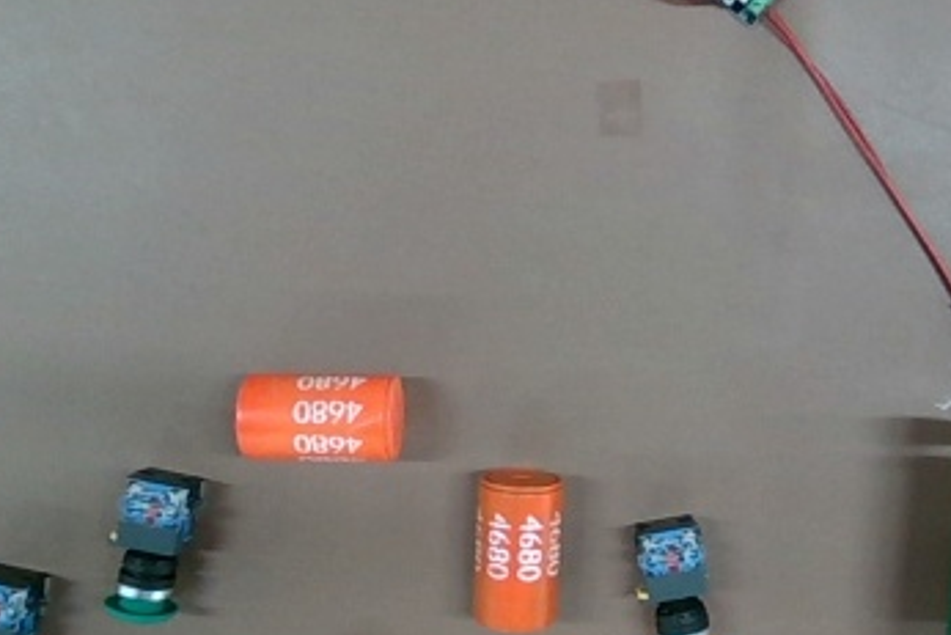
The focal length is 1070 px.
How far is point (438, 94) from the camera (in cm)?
57.6
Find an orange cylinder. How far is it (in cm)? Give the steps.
Location: (292, 416)
Edges: (235, 417), (402, 417)
Apparent size = 402 − 235 = 167 px
Actual size ≈ 8.6 cm
Distance = focal length × actual size / apparent size = 1070 × 8.6 / 167 = 55.1 cm
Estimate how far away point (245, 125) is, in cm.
57.5
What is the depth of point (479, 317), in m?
0.59
